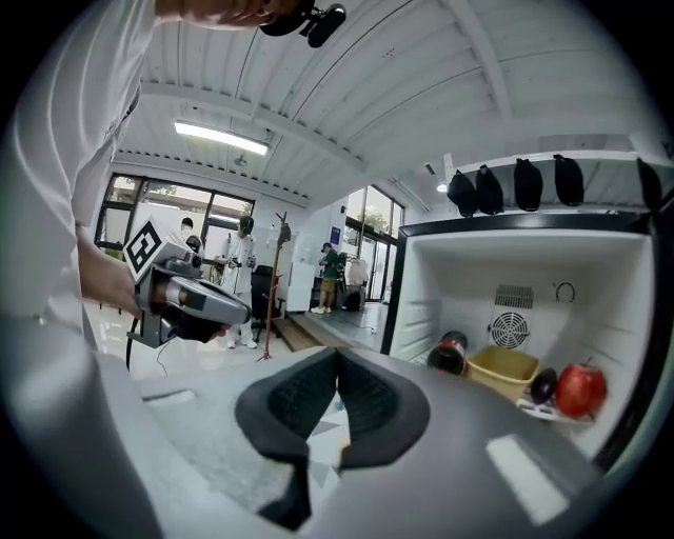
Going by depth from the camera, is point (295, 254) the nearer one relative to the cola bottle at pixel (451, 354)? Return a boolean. false
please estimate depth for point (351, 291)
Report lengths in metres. about 4.003 metres
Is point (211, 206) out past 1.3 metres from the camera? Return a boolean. true
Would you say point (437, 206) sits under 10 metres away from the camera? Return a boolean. true
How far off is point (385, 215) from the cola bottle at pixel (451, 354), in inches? about 235.4 inches
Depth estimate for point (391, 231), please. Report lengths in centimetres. about 573.5 centimetres
